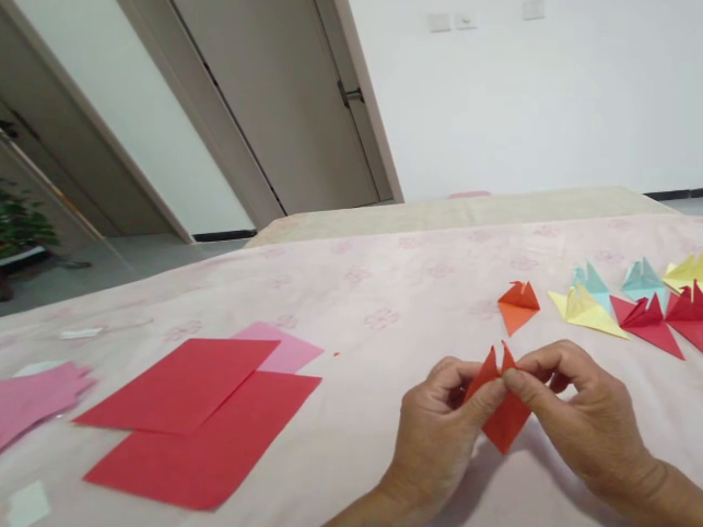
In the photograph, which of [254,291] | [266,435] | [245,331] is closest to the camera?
[266,435]

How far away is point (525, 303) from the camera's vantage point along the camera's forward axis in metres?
0.42

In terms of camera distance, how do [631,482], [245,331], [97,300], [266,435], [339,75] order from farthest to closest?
[339,75] → [97,300] → [245,331] → [266,435] → [631,482]

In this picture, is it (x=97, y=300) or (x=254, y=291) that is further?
(x=97, y=300)

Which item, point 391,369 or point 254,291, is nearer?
point 391,369

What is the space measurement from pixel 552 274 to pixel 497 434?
331mm

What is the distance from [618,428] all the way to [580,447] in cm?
2.9

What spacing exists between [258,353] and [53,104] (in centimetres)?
237.2

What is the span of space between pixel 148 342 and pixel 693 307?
74.4cm

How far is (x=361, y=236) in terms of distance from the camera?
82.3 centimetres

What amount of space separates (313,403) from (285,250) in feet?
1.62

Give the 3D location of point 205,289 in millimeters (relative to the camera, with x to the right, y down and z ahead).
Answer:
(-244, 55, 743)

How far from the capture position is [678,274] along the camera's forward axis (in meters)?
0.37

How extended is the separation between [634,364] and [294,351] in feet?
1.35

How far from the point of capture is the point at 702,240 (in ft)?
1.47

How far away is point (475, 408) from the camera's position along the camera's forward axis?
9.71 inches

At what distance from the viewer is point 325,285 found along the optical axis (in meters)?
0.64

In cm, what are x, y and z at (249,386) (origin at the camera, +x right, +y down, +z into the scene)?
(-10.5, 18.4, 46.8)

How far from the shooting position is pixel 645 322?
0.33 metres

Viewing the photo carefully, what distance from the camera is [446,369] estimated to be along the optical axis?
10.69 inches

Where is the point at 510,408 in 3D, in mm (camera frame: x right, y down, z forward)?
(130, 160, 271)

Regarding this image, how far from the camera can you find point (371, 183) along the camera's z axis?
2.31 meters

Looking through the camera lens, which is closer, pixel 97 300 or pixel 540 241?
pixel 540 241
